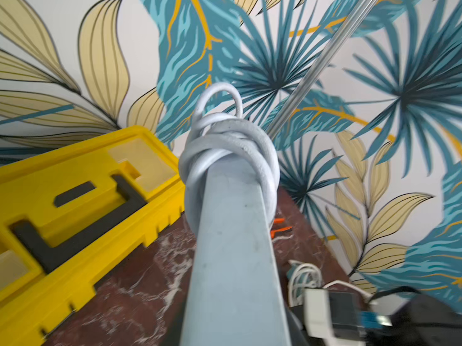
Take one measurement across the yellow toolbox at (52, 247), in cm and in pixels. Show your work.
Actual size ≈ 17.6 cm
Endpoints: (25, 160), (72, 311)
Apparent size = √((72 − 25)² + (311 − 160)²) = 158 px
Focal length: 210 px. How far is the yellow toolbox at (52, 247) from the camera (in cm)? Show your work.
Depth = focal length × actual size / apparent size = 210 × 17.6 / 158 = 23.4 cm
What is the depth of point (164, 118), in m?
0.543
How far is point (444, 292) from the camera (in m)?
0.578
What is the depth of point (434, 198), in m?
0.569
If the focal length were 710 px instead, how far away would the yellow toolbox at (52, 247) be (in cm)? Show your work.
Depth = focal length × actual size / apparent size = 710 × 17.6 / 158 = 79.1 cm
